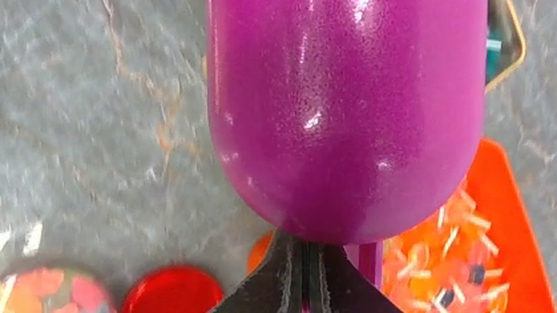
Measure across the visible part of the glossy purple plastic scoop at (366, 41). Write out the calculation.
True size ≈ 5.3 cm
Edge pixels: (208, 41), (485, 41)
Apparent size = 485 - 208 = 277 px
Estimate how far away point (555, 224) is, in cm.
47.3
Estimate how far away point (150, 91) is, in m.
0.304
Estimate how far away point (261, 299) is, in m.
0.089
